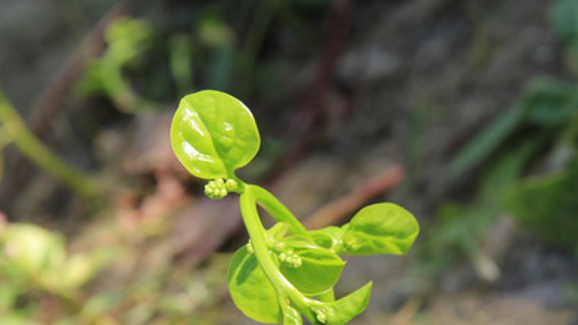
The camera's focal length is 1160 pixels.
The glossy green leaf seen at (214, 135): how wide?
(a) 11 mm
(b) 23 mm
b

